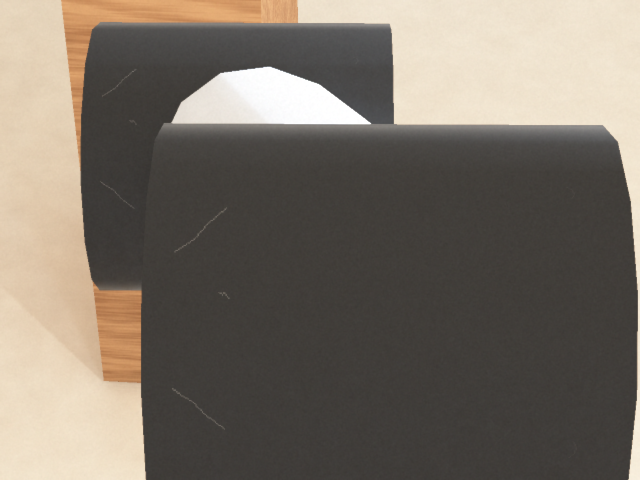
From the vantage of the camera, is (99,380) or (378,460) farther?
(99,380)

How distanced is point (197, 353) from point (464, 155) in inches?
2.32

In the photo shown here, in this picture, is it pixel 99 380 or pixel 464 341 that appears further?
pixel 99 380

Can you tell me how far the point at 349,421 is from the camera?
0.922 ft

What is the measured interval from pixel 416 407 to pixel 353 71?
18.3cm

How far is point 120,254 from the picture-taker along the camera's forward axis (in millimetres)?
454

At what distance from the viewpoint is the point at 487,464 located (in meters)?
0.285

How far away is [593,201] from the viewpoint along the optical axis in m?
0.285

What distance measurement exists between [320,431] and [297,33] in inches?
7.83

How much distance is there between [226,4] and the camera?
194.3cm

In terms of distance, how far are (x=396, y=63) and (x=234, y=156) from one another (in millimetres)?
2699

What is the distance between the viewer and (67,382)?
234.6 centimetres

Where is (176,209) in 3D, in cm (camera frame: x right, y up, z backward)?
(-2.4, 0.5, -28.5)

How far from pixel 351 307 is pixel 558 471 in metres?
0.046

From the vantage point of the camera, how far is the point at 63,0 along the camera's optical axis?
1.956 meters

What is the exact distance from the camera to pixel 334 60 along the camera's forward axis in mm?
450

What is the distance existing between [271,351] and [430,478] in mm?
36

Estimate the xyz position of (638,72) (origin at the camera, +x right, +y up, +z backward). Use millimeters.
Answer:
(558, 294, -2951)

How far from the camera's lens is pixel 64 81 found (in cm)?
292.9

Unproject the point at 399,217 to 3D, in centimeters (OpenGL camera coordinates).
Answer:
(1.3, 0.4, -28.4)
